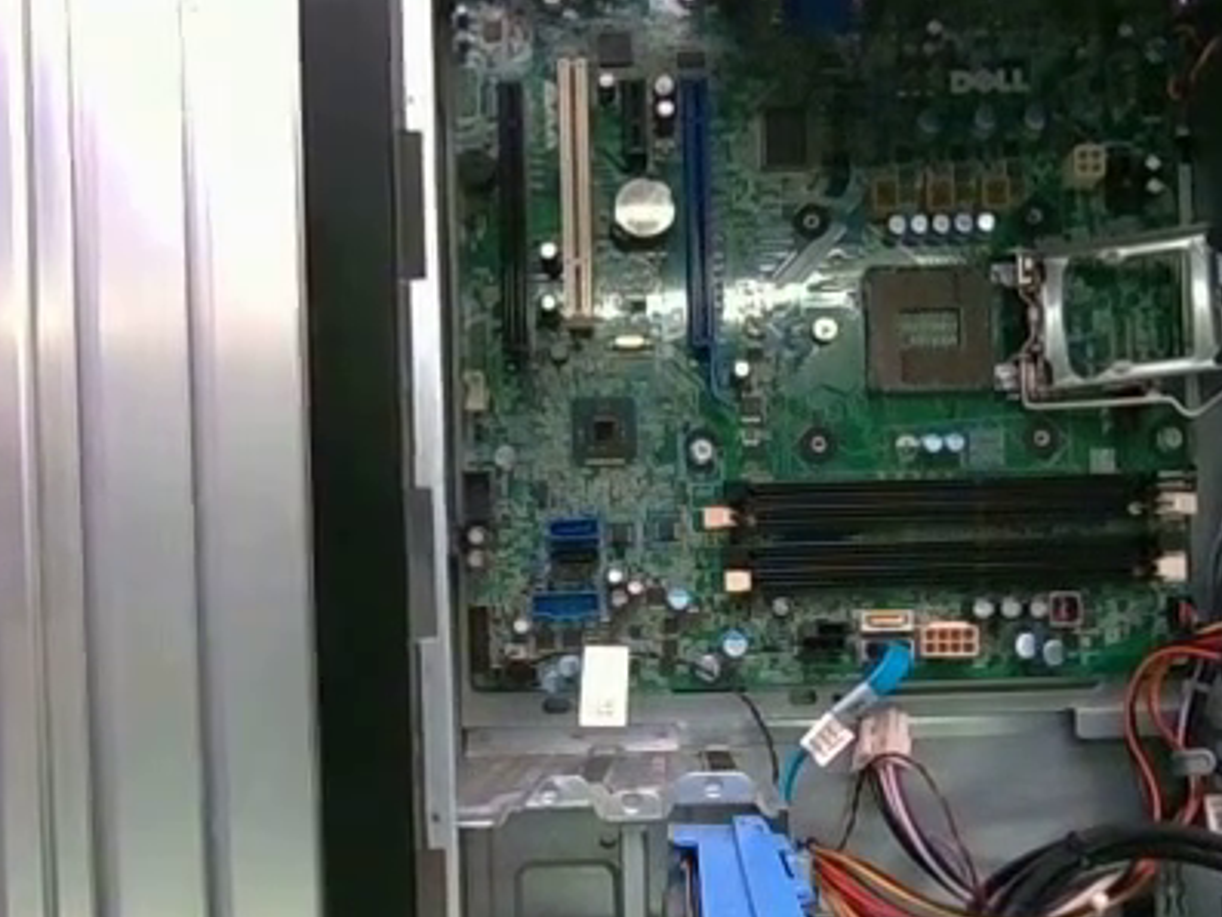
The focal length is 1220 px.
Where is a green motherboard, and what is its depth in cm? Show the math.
Location: (752, 450)
Endpoints: (816, 32), (826, 685)
Span in pixels = sqrt((826 - 816)**2 + (685 - 32)**2) = 653 px
Actual span ~ 21.9 cm
Depth = focal length * actual span / span in pixels = 1220 * 21.9 / 653 = 40.9 cm
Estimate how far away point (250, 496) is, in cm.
42.6
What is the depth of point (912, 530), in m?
0.404
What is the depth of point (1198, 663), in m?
0.397
